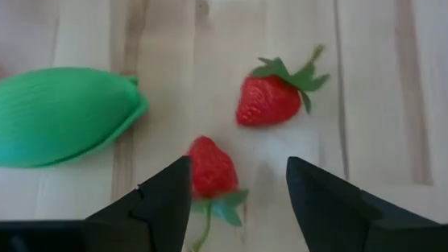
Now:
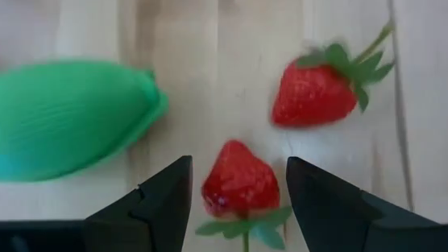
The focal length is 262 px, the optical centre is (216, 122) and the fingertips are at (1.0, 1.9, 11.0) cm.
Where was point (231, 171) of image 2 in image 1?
[197, 160]
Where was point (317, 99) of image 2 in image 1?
[267, 103]
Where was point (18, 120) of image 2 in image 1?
[23, 117]
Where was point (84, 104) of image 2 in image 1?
[78, 105]
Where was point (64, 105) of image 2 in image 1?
[61, 105]
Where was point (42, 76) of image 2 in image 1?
[44, 82]
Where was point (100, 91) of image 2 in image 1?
[92, 95]
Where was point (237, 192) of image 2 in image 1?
[201, 175]
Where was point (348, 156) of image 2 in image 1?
[297, 151]
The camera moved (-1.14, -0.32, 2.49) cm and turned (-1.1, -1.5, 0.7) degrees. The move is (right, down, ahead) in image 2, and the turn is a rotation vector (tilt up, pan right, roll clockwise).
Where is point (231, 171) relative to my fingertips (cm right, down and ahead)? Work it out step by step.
Match in image 1: (197, 160)
Lens distortion: small
With the camera's turn undone = (197, 160) rotated by (1.1, 1.5, -0.7) degrees = (204, 155)
Shift in x = 204 - 231 = -27 px
Pixels from centre = 204 - 216 = -12 px
Depth = (focal length × move right - pixels from centre × move ahead) / shift = (262 × (-1.14) - (-12) × 2.49) / (-27) = (-298.68 - (-29.88)) / (-27) = -268.8 / (-27) = 10.0 cm
Right of the camera = (x - centre x) × depth / focal length = (231 - 216) × 10.0 / 262 = 0.6 cm
Down from the camera = (y - centre y) × depth / focal length = (171 - 122) × 10.0 / 262 = 1.9 cm
From the fingertips = (right, down, depth) - fingertips = (0.6, 1.9, 10.0) - (1.0, 1.9, 11.0) = (-0.4, 0.0, -1.0) cm
Would closing now pinch that exact spot? yes
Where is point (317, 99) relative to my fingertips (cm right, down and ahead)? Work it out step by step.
Match in image 1: (267, 103)
Lens distortion: small
With the camera's turn undone = (267, 103) rotated by (1.1, 1.5, -0.7) degrees = (274, 97)
Shift in x = 274 - 317 = -43 px
Pixels from centre = 274 - 216 = 58 px
Depth = (focal length × move right - pixels from centre × move ahead) / shift = (262 × (-1.14) - 58 × 2.49) / (-43) = (-298.68 - 144.42) / (-43) = -443.1 / (-43) = 10.3 cm
Right of the camera = (x - centre x) × depth / focal length = (317 - 216) × 10.3 / 262 = 4.0 cm
Down from the camera = (y - centre y) × depth / focal length = (99 - 122) × 10.3 / 262 = -0.9 cm
From the fingertips = (right, down, depth) - fingertips = (4.0, -0.9, 10.3) - (1.0, 1.9, 11.0) = (3.0, -2.8, -0.7) cm
Would closing now pinch that exact spot? no
